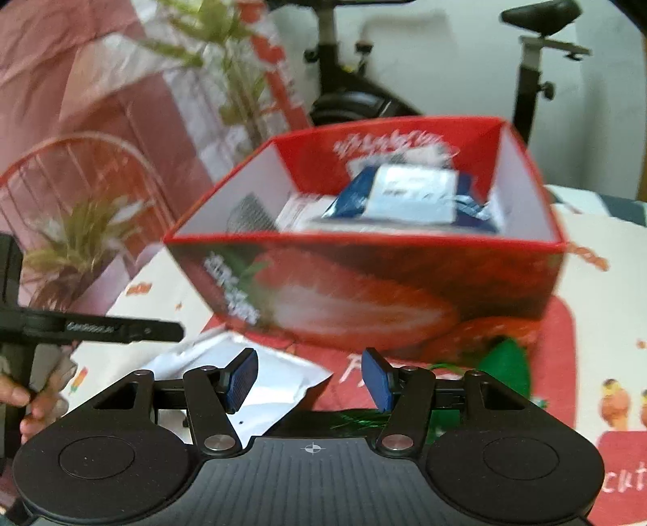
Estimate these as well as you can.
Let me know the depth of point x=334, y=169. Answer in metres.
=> 0.382
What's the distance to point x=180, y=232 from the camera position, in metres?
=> 0.267
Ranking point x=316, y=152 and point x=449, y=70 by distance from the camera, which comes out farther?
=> point x=449, y=70
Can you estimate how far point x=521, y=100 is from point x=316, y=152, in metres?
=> 0.647
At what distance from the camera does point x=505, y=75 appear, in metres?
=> 0.670
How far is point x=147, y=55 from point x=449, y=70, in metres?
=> 0.936
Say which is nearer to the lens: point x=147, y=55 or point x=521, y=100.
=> point x=147, y=55
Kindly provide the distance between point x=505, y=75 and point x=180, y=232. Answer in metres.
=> 1.095
